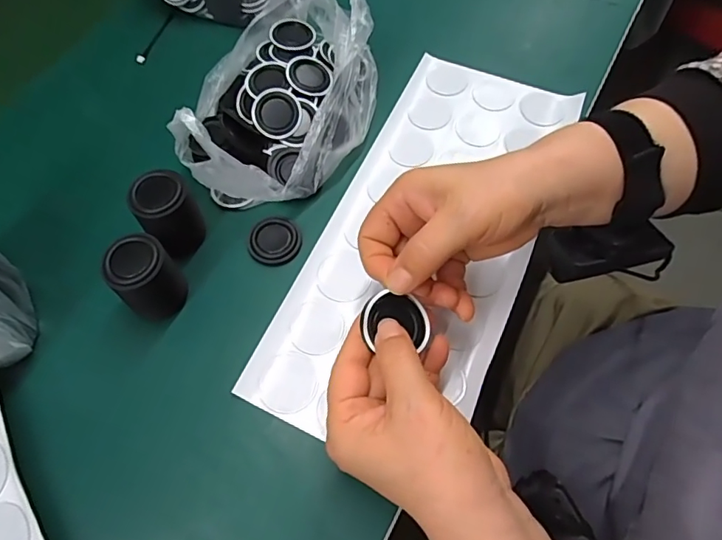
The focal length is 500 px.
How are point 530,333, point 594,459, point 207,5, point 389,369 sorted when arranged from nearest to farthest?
point 389,369, point 594,459, point 207,5, point 530,333

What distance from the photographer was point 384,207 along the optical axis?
0.293 meters

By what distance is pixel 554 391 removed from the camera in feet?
1.364

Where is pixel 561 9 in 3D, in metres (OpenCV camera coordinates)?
(0.187, -0.245, 0.478)

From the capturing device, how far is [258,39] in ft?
1.412

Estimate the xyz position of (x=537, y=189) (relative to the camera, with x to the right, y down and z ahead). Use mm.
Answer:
(94, -44, 276)

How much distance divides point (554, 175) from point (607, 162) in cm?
3.2

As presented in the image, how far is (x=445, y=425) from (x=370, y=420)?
3.8cm

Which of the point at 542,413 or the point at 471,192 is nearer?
the point at 471,192

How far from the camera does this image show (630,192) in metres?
0.297

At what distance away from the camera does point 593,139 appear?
0.287 m

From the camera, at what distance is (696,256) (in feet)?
1.742

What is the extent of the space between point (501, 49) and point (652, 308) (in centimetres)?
27.8

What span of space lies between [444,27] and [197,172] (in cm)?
30.2

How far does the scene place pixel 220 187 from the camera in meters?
0.348

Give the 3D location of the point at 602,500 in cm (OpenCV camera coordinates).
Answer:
(15.2, 14.5, 33.5)

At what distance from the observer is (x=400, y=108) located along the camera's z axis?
0.417 meters

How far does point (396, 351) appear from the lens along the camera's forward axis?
261 millimetres

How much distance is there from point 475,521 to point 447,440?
35 mm

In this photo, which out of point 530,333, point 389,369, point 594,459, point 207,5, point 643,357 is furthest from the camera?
point 530,333

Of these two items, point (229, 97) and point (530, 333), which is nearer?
point (229, 97)

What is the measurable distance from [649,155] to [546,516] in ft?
0.658

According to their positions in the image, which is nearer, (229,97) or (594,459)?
(594,459)
